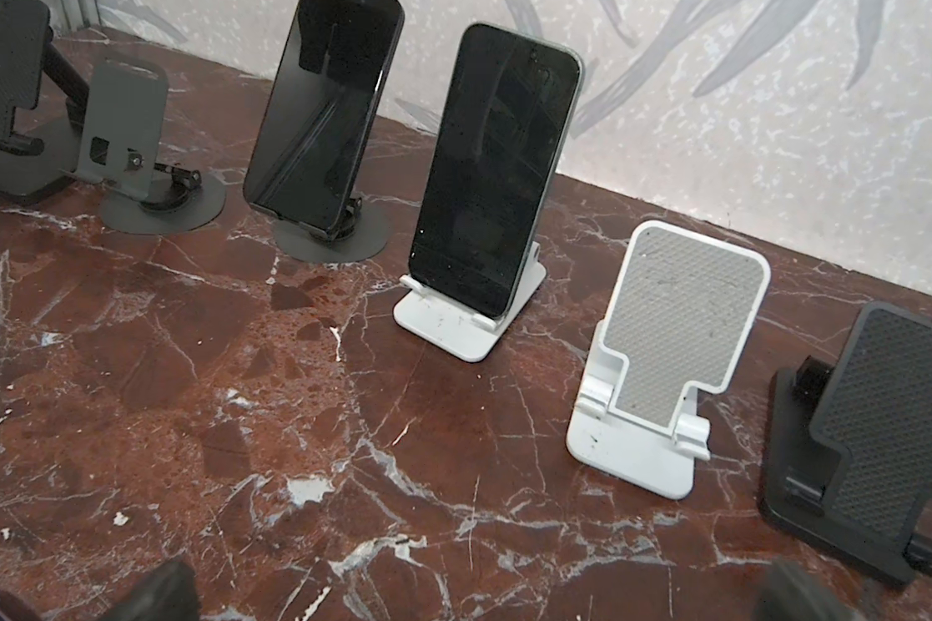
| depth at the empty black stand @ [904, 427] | 254 mm. |
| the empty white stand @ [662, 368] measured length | 123 mm. |
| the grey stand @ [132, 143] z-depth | 368 mm. |
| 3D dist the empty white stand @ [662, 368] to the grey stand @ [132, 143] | 351 mm. |
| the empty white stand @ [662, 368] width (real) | 69 mm. |
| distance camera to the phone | 363 mm. |
